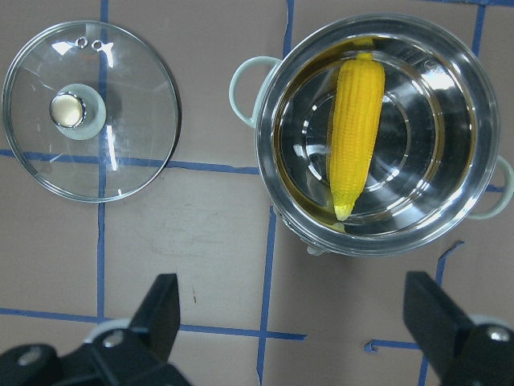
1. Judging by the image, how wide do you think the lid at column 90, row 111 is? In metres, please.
It measures about 0.238 m.
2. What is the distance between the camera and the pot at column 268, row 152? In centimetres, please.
Looks like 37.7 cm.
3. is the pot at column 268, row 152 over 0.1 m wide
Yep.
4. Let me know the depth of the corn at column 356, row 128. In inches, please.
16.0 in or so.
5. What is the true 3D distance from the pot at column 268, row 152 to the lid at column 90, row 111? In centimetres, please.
Straight line: 24.0 cm.
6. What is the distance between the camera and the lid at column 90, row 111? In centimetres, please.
It's about 46.0 cm away.
